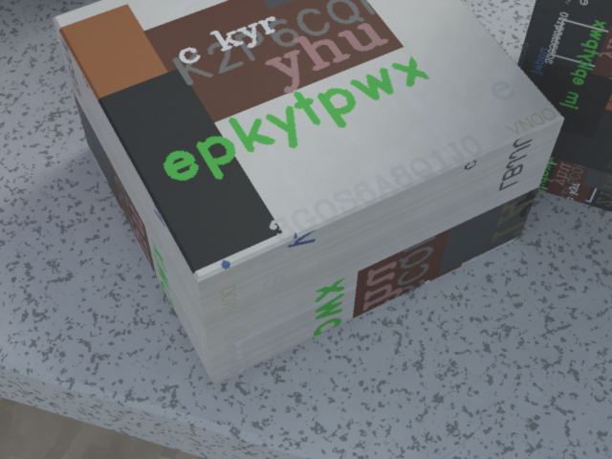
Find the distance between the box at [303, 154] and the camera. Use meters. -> Approximately 0.252 m
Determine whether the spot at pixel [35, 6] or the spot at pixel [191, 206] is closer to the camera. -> The spot at pixel [191, 206]
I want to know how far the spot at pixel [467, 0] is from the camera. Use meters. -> Approximately 0.372 m
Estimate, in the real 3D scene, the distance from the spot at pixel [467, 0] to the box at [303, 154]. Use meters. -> Approximately 0.151 m
